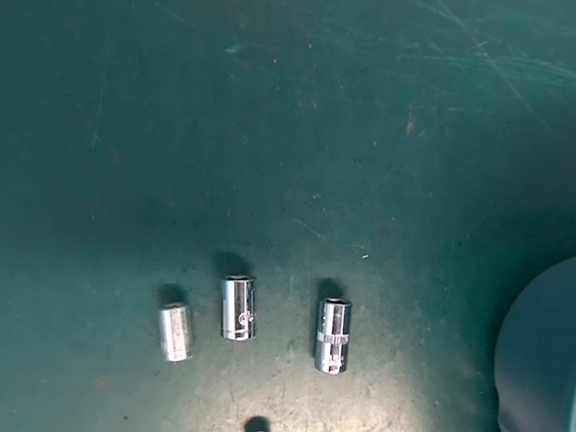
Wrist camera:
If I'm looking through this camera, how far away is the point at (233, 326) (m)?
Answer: 0.165 m
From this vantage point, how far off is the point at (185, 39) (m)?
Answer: 0.167 m
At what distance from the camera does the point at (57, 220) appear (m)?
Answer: 0.167 m
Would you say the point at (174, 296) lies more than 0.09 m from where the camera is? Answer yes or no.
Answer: yes
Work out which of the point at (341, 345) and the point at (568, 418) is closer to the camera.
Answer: the point at (568, 418)
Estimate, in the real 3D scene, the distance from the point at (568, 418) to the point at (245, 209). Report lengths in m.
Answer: 0.120 m
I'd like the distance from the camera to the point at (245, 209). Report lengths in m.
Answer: 0.172 m
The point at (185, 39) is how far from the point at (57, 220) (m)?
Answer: 0.075 m
